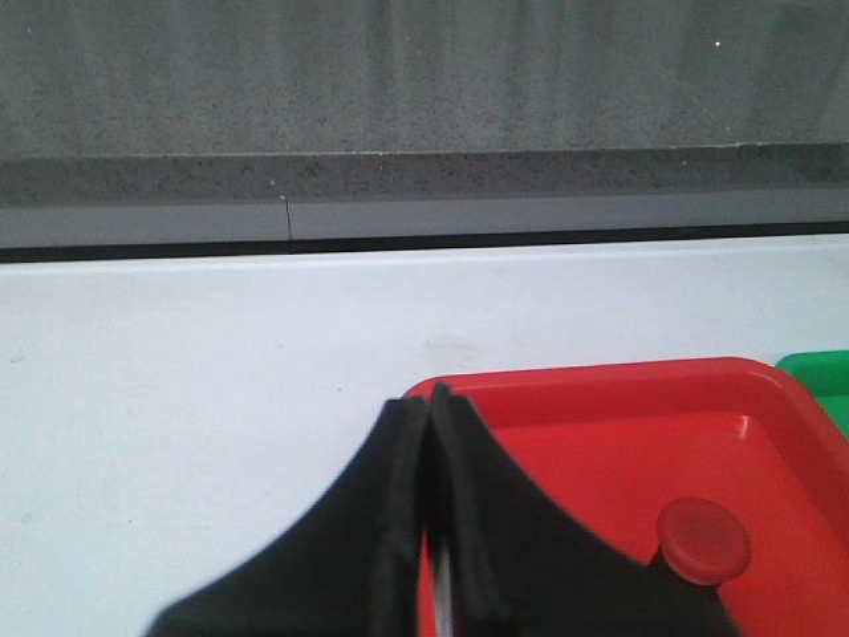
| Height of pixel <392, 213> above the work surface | 3 centimetres |
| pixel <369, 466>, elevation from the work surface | 26 centimetres |
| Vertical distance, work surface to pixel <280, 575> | 27 centimetres |
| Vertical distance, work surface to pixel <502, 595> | 27 centimetres |
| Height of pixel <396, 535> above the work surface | 27 centimetres |
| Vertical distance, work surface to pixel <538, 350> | 0 centimetres |
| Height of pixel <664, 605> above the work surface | 27 centimetres |
